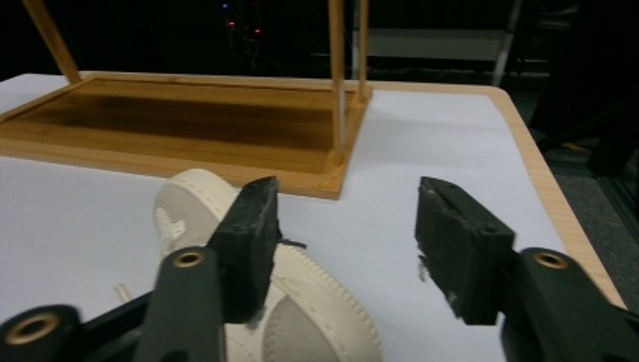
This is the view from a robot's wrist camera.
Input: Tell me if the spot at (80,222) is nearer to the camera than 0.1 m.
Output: no
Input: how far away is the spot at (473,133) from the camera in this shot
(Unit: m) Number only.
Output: 0.347
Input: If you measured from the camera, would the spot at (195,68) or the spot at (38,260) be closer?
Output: spot at (38,260)
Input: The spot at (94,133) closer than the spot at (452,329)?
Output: no
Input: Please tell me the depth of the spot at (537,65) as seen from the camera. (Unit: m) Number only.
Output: 1.935
